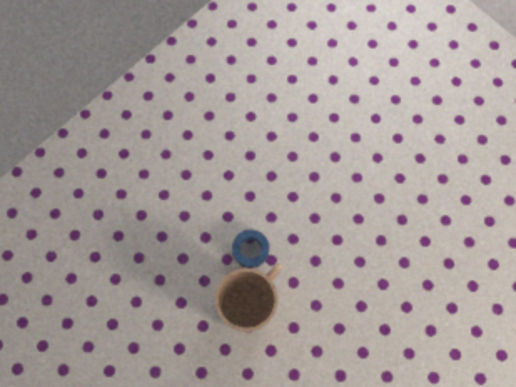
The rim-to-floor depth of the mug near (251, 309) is 0.08 metres.
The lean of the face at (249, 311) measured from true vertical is 90 degrees.
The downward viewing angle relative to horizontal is 73 degrees.
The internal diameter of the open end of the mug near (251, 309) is 0.08 metres.
